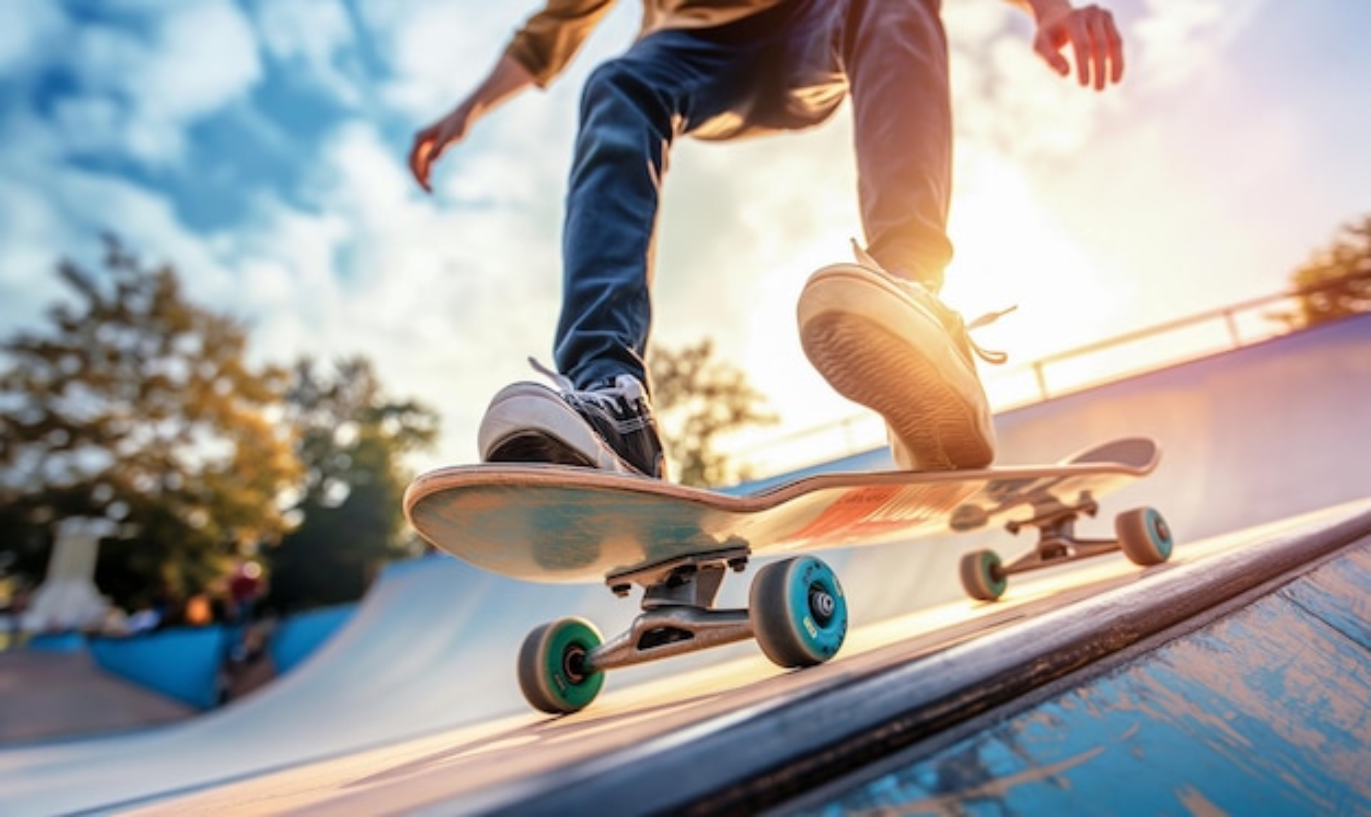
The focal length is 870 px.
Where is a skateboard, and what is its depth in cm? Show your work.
Position in the image: (747, 531)
Edges: (432, 544), (1161, 518)
Span in pixels = √((1161 − 432)² + (544 − 518)²) = 729 px
Actual span ≈ 49.5 cm
Distance = focal length × actual span / span in pixels = 870 × 49.5 / 729 = 59.1 cm
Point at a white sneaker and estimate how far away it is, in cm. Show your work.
Position in the image: (901, 362)
Edges: (820, 270), (988, 463)
Span in pixels = √((988 − 820)² + (463 − 270)²) = 256 px
Actual span ≈ 16.7 cm
Distance = focal length × actual span / span in pixels = 870 × 16.7 / 256 = 56.8 cm
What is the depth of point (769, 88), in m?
0.74
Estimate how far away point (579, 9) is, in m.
0.71
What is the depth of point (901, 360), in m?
0.56
